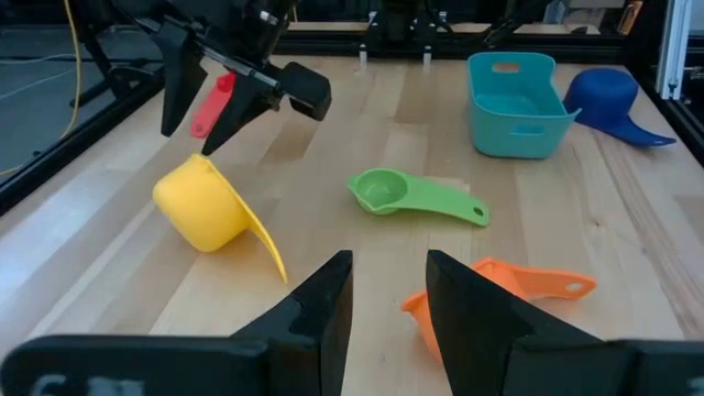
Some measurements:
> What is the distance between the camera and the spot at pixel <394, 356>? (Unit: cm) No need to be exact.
The spot at pixel <394, 356> sits about 24 centimetres away.
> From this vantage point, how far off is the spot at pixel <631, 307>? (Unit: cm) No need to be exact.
The depth is 26 centimetres.
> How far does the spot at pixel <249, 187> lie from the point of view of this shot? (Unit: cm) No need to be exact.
Depth: 38 centimetres.
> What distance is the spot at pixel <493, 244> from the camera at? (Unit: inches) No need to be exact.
It's about 12 inches away.
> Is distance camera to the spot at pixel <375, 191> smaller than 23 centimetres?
Nope.
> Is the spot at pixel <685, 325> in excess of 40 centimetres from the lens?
Nope.
